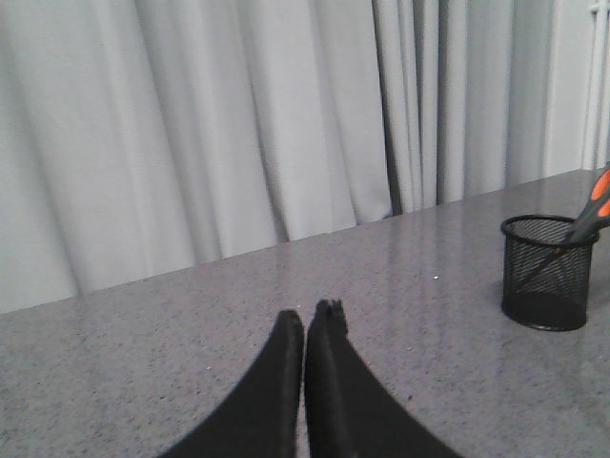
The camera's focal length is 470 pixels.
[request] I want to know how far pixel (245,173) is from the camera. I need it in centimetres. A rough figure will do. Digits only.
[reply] 69
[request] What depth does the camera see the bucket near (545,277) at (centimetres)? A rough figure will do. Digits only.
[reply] 46
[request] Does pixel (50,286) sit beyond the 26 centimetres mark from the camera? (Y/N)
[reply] Y.
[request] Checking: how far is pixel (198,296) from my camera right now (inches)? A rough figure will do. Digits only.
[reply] 23
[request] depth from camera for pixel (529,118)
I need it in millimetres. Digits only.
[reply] 990
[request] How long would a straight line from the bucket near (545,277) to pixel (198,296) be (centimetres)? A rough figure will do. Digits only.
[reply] 40
